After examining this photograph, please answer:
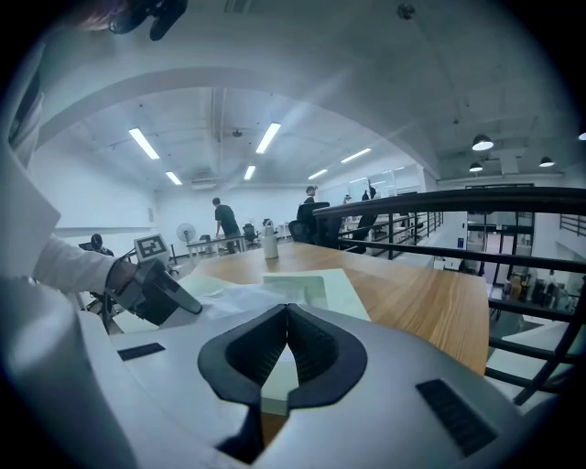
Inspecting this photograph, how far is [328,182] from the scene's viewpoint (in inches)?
226.04

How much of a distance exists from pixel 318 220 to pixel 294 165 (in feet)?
16.229

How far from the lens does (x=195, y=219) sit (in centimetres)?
480.2

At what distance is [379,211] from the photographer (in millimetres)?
614

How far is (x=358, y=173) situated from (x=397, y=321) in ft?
19.237

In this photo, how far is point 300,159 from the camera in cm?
487.6

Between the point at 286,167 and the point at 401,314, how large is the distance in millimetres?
5867

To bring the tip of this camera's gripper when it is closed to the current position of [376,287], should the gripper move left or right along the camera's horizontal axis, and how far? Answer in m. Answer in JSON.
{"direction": "right", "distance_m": 0.249}

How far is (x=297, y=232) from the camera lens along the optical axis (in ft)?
4.440

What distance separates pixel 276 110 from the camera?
2457mm

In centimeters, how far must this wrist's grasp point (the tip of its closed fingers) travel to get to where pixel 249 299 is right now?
23.1

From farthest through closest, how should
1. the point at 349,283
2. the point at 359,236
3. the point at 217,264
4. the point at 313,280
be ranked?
1. the point at 359,236
2. the point at 217,264
3. the point at 313,280
4. the point at 349,283

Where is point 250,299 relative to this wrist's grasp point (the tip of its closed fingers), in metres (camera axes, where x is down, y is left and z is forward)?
(0.096, 0.087, 0.194)

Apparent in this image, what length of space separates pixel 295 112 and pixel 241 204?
3884mm

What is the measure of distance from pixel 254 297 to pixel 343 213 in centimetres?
73.4

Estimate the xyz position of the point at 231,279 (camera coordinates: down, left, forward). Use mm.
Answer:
(183, 243, 529)

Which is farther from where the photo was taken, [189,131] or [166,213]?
[166,213]

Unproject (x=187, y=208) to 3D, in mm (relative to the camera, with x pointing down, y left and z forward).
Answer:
(-1043, 4031, 4639)

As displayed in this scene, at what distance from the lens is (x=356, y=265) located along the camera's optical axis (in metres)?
0.523

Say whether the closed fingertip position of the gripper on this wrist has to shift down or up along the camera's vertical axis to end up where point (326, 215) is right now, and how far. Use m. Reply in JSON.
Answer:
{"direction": "up", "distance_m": 0.194}

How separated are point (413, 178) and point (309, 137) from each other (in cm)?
377.6

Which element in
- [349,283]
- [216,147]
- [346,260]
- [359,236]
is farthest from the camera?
[216,147]

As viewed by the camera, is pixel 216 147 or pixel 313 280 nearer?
pixel 313 280

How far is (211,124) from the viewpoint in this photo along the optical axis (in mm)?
2356

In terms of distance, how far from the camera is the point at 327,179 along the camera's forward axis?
18.855 ft

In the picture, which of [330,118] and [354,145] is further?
[354,145]

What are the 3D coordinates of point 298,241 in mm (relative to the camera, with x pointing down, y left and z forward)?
(63, -73, 1374)
